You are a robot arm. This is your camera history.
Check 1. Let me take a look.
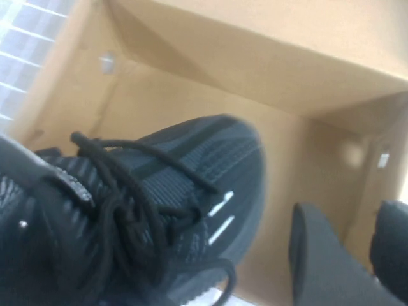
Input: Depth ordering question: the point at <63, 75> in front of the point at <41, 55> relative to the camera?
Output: yes
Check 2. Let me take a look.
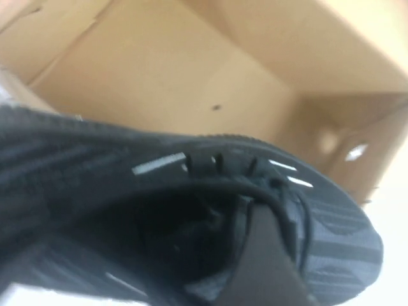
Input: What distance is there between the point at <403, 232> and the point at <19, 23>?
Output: 44.5 centimeters
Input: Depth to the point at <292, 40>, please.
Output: 39.0 centimeters
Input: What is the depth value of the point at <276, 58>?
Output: 42.7 centimeters
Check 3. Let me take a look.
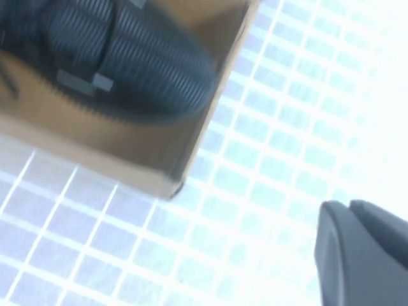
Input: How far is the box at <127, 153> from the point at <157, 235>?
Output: 10.0 centimeters
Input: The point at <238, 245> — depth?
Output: 44.1 centimeters
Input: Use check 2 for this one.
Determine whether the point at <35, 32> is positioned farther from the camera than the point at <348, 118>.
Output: no
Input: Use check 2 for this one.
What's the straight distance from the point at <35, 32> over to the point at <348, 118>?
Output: 33.3 centimeters
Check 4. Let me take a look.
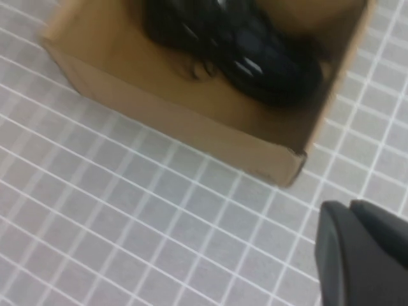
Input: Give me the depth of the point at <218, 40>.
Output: 49.1 centimeters
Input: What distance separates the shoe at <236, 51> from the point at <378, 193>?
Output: 25.2 centimeters
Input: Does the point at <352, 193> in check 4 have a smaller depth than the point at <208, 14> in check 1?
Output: no
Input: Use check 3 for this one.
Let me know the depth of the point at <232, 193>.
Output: 45.7 centimeters
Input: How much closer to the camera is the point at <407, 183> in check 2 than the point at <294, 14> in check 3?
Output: 11.3 centimeters
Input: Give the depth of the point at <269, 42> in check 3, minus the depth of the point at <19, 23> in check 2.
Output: 21.6 centimeters
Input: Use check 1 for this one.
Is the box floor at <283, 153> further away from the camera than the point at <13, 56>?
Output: no
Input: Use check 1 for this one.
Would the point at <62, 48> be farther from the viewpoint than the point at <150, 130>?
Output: no
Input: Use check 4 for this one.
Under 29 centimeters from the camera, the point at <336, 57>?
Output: no
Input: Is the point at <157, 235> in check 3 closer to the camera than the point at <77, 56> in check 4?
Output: yes
